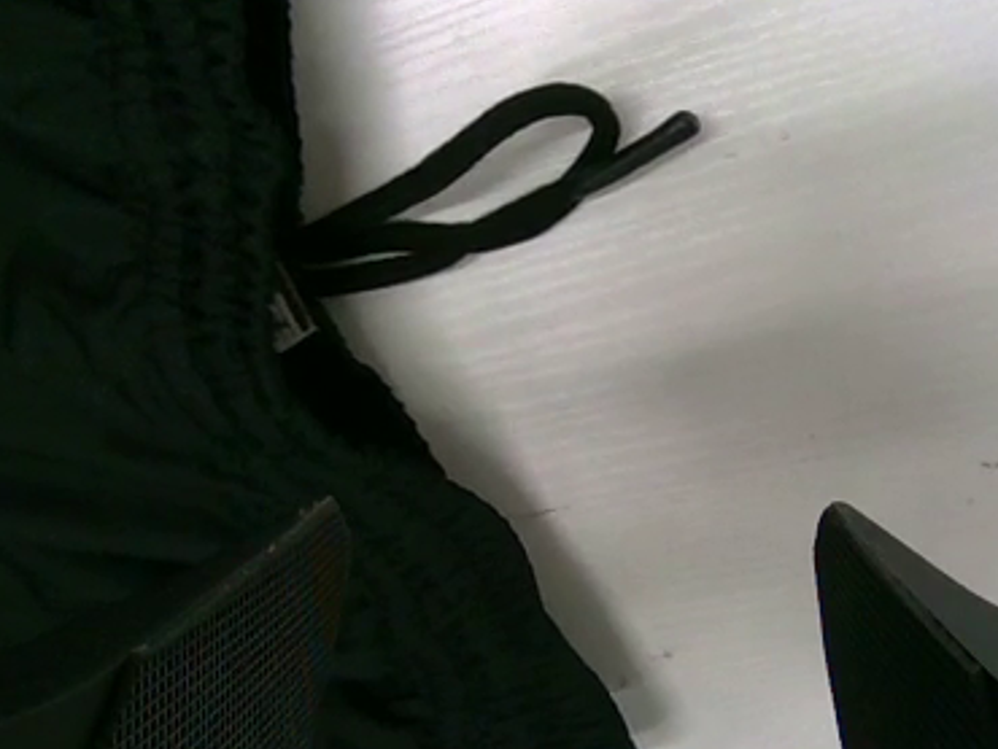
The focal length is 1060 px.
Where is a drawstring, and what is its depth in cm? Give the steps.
Location: (360, 249)
Endpoints: (316, 296), (614, 110)
Size in the image = sqrt((614 - 316)**2 + (296 - 110)**2) = 351 px
Actual size ~ 7.8 cm
Distance = focal length * actual size / size in the image = 1060 * 7.8 / 351 = 23.6 cm
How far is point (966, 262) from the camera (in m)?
0.227
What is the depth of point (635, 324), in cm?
24.0
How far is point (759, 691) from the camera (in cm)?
28.4
